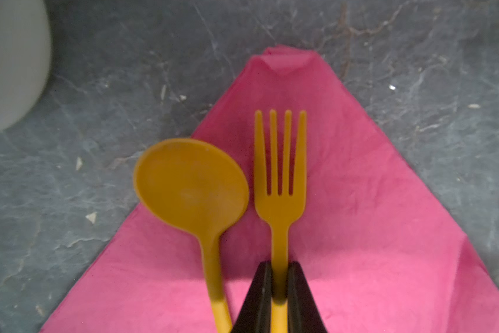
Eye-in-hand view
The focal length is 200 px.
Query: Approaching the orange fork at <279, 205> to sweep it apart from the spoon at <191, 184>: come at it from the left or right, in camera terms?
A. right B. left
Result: B
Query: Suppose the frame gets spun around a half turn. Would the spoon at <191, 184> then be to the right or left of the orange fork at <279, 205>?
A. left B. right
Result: B
